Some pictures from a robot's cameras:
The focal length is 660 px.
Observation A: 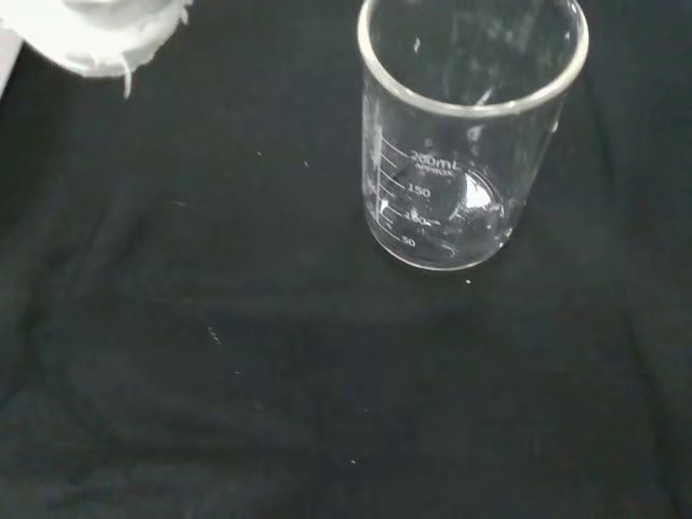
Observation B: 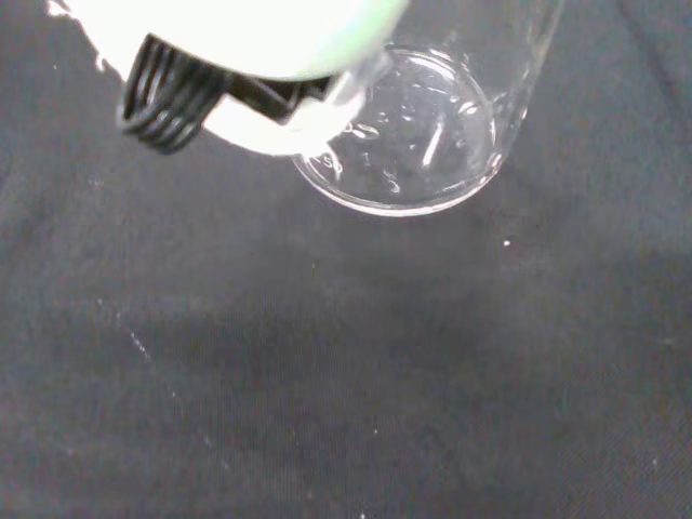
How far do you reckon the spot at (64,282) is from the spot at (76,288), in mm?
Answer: 4mm
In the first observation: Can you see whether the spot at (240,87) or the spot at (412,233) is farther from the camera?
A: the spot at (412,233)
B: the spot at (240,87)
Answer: B
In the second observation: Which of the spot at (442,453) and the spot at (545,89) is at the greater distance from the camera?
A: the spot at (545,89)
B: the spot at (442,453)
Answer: A
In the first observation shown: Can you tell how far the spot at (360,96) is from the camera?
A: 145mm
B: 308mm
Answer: B
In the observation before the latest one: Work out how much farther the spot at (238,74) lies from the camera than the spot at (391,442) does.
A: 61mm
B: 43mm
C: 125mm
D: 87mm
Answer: D
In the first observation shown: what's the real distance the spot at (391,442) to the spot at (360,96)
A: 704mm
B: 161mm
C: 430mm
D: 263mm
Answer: B
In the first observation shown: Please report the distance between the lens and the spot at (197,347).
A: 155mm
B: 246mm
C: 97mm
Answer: B
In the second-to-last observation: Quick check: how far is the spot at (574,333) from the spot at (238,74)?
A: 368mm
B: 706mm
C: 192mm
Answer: C
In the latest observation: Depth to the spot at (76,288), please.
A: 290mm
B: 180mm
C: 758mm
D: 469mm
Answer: B
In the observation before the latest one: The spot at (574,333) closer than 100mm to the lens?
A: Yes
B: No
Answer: B
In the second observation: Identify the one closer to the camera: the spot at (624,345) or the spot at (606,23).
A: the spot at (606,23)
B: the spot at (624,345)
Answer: B
